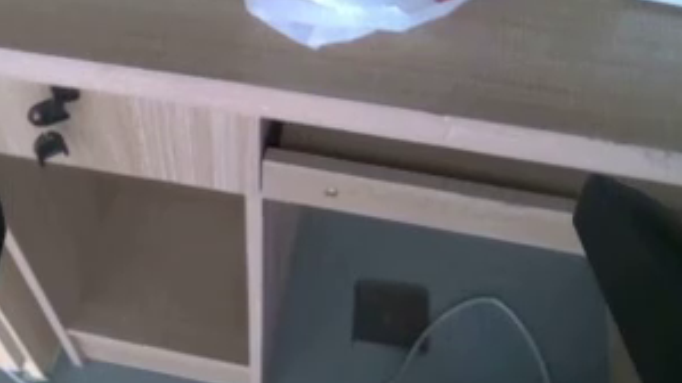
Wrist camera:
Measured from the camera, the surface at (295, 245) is 124.7 centimetres away.
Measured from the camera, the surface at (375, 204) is 61.7 centimetres away.
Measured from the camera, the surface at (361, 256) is 125.1 centimetres away.
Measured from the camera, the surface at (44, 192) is 83.5 centimetres away.
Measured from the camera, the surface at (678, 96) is 52.6 centimetres away.
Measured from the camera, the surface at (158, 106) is 53.9 centimetres away.
